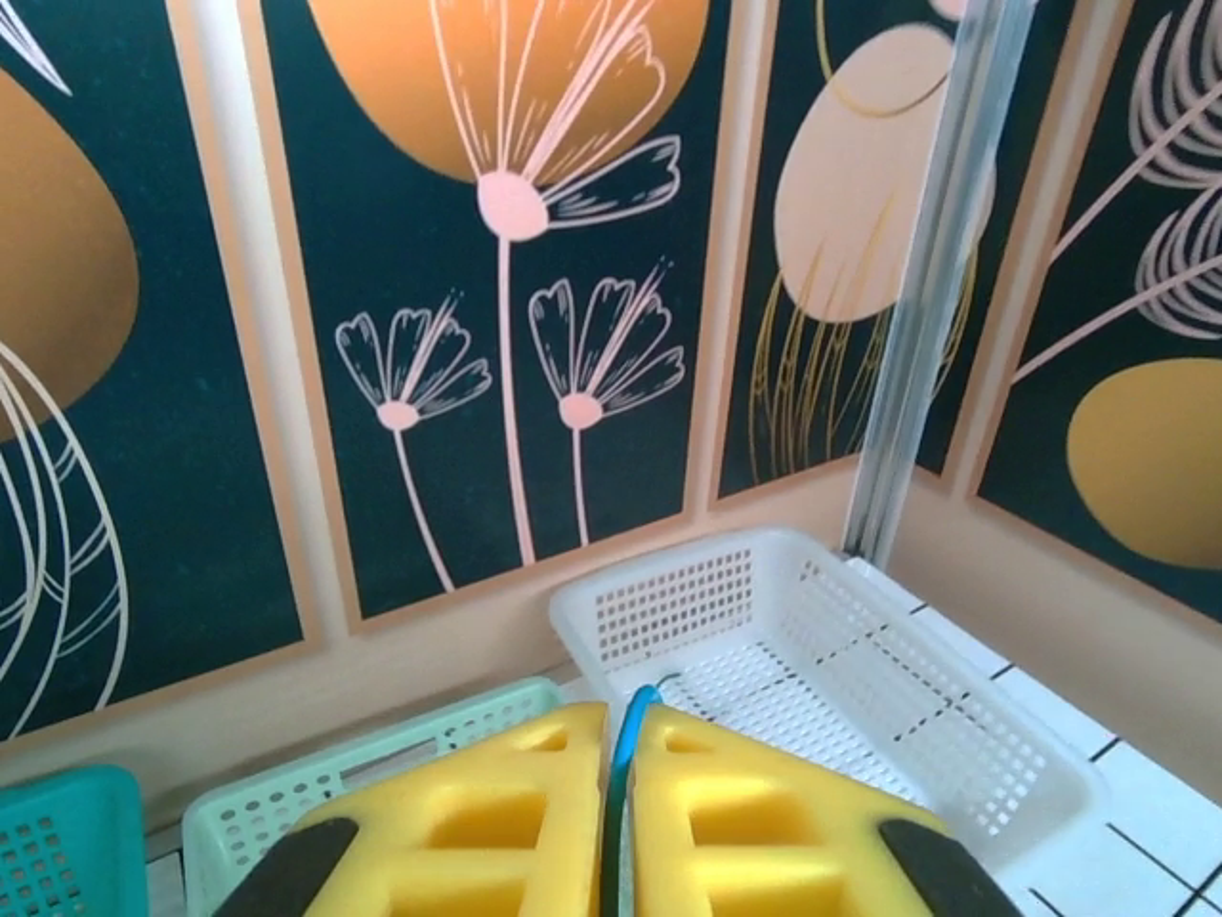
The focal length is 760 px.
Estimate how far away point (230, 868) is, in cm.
49.0
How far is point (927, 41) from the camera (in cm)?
62.5
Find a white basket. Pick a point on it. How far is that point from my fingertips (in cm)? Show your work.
Where the fingertips would meet: at (618, 738), depth ≈ 9.4 cm
White basket: at (760, 635), depth ≈ 73.1 cm
Ahead = object depth - fingertip depth = 73.1 - 9.4 = 63.7 cm
Right of the fingertips ≈ 14.7 cm
Down from the fingertips ≈ 13.3 cm
Straight-line distance = sqrt(ahead^2 + right^2 + down^2) = sqrt(63.7^2 + 14.7^2 + 13.3^2) = 66.7 cm
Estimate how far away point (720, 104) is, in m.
0.547
